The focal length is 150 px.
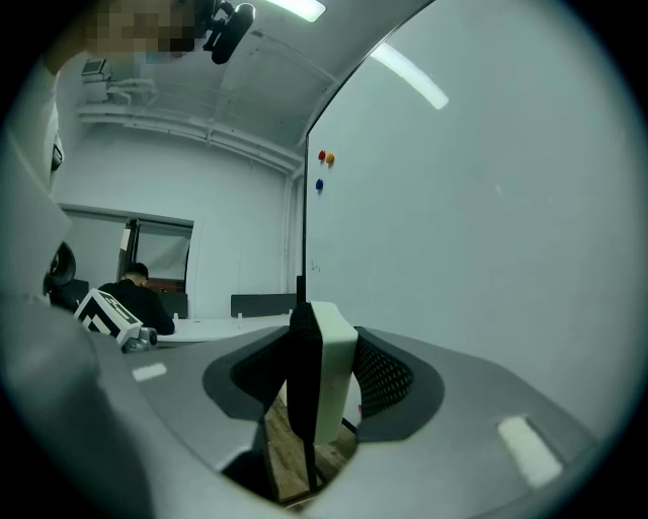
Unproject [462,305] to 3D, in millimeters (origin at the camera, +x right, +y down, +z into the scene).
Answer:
(132, 47, 113)

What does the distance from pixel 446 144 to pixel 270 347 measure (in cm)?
24.9

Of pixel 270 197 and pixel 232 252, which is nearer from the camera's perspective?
pixel 232 252

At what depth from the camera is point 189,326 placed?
3.082 ft

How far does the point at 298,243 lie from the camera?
6.918 feet

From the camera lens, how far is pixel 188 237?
1450mm

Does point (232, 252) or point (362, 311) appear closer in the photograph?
point (362, 311)

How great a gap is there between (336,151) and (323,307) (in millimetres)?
366

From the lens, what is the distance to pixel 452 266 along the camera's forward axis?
126mm

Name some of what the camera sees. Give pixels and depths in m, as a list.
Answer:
- eraser [322, 377]: 0.072 m

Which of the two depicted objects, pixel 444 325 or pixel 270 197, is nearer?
pixel 444 325

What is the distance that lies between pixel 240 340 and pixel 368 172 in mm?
277

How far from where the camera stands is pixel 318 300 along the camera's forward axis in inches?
13.71

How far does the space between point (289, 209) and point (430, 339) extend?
7.111 ft

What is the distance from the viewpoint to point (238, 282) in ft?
5.17

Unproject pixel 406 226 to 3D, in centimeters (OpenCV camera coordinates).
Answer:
(10.3, -3.7, 17.5)

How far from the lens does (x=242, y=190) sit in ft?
5.67

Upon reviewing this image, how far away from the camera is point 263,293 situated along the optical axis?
1.74m
